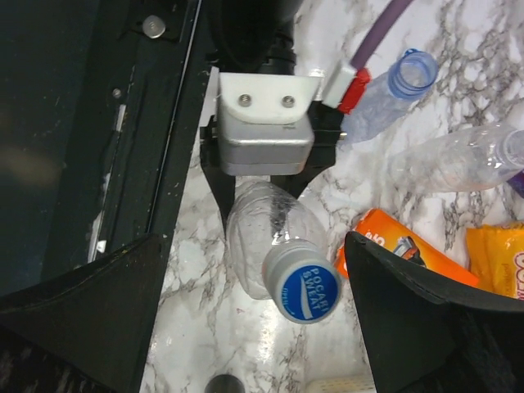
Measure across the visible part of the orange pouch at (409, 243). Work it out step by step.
Real span ≈ 18.1 cm
Edge pixels: (364, 217), (477, 284)
Apparent span = √((477 − 364)² + (284 − 217)²) = 131 px
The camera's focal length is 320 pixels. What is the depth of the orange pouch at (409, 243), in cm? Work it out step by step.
Depth = focal length × real span ÷ apparent span = 320 × 18.1 ÷ 131 = 44.2 cm
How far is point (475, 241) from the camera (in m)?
0.429
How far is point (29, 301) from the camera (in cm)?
7.6
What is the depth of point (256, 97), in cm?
14.6
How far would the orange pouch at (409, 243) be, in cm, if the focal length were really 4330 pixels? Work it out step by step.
Depth = focal length × real span ÷ apparent span = 4330 × 18.1 ÷ 131 = 598.3 cm
